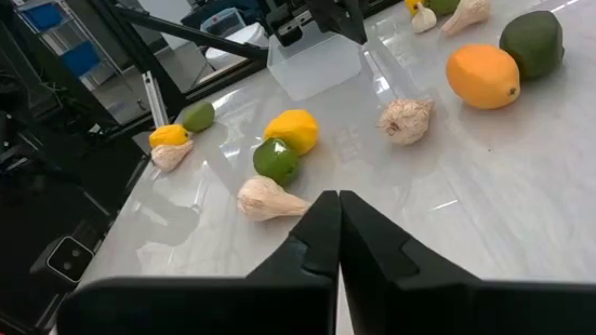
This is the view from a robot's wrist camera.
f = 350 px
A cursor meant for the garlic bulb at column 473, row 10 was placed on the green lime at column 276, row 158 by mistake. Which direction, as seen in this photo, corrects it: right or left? right
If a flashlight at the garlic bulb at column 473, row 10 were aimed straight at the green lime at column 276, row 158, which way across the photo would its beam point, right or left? left
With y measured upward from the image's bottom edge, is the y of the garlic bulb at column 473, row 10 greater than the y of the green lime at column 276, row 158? yes
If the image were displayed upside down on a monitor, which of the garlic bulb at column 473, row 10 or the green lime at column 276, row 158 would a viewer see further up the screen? the green lime
